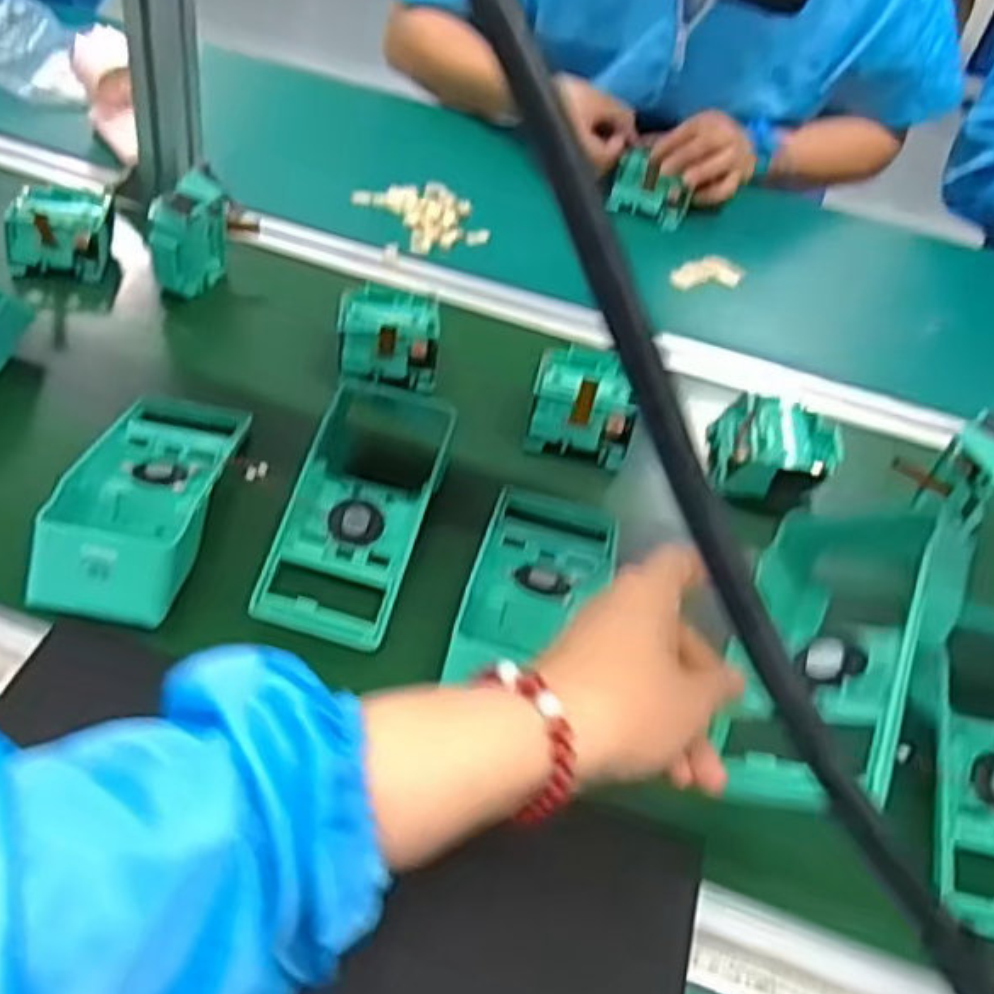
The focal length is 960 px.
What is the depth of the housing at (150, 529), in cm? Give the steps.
Edge pixels: (177, 403), (87, 619)
Real size ≈ 14.2 cm
Apparent size = sqrt((177 - 87)^2 + (619 - 403)^2) = 234 px
Distance = focal length * real size / apparent size = 960 * 14.2 / 234 = 58.3 cm
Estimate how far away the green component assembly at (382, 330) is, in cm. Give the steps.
Edge pixels: (388, 287), (388, 386)
Real size ≈ 7.4 cm
Apparent size = 386 - 287 = 99 px
Distance = focal length * real size / apparent size = 960 * 7.4 / 99 = 71.8 cm
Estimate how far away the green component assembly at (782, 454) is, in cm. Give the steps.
Edge pixels: (707, 454), (842, 454)
Real size ≈ 9.5 cm
Apparent size = 842 - 707 = 135 px
Distance = focal length * real size / apparent size = 960 * 9.5 / 135 = 67.6 cm
